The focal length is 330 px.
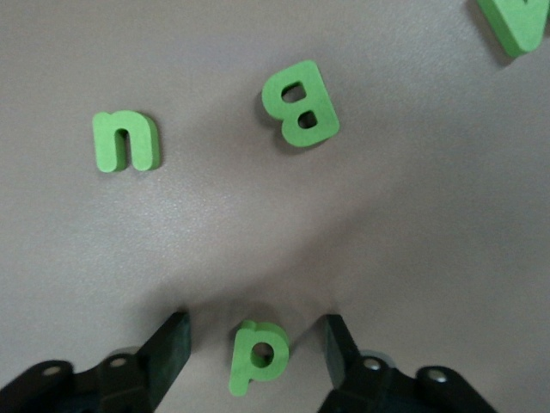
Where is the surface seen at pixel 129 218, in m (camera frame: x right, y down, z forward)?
(-0.064, 0.004, 0.142)

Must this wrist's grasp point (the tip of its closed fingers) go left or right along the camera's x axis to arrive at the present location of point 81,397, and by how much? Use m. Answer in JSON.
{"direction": "left", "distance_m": 0.051}

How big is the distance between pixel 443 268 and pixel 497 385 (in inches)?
2.48

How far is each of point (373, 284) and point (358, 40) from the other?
0.336 feet

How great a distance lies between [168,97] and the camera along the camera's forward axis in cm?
13.6

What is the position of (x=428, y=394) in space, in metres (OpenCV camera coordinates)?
(0.044, 0.053, 0.095)

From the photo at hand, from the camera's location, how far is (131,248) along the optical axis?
144mm

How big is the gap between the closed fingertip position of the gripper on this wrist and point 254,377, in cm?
2.1

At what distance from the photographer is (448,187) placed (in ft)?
0.465

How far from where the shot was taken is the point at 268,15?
5.22 inches

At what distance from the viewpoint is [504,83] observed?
137mm

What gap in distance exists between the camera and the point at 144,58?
5.28 inches

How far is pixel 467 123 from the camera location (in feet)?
0.454

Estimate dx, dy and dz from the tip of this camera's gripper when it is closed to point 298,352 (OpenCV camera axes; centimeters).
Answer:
(2.0, 0.2, -1.4)

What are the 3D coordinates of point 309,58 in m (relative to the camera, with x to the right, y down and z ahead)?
(0.013, -0.062, 0.135)

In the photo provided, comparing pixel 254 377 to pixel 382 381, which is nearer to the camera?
pixel 382 381

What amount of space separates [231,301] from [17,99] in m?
0.122

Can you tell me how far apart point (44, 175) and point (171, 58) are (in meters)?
0.073

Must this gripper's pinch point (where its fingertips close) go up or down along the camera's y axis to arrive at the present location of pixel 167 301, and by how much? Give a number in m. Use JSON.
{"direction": "up", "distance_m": 0.022}

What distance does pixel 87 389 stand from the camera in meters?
0.106

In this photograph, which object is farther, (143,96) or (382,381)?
(143,96)

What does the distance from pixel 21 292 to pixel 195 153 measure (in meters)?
0.100

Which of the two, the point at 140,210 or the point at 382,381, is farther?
the point at 140,210

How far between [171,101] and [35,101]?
56 millimetres

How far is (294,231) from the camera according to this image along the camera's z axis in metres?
0.144
